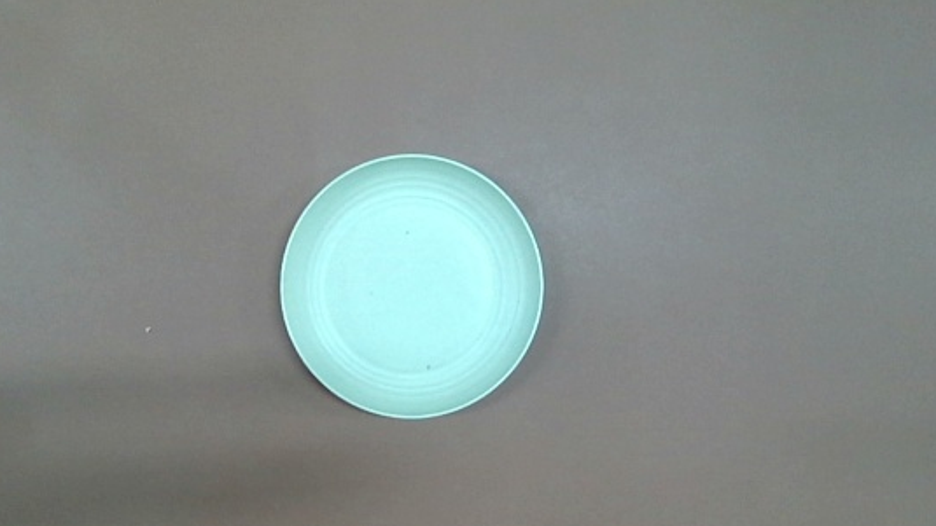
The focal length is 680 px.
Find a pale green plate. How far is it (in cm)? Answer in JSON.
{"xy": [412, 268], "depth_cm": 59.7}
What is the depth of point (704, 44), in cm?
58.3
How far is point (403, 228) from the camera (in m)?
0.59
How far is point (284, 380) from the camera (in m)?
0.61
